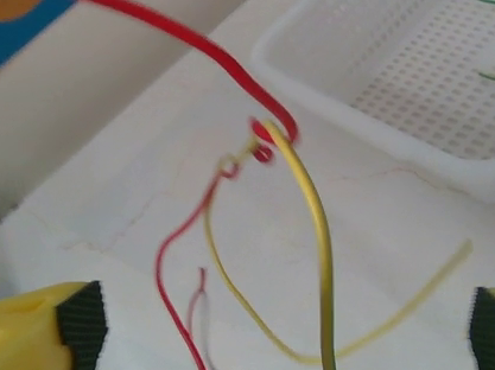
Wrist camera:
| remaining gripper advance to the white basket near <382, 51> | 402mm |
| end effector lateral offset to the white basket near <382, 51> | Right by 99mm |
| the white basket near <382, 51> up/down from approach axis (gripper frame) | Down by 62mm |
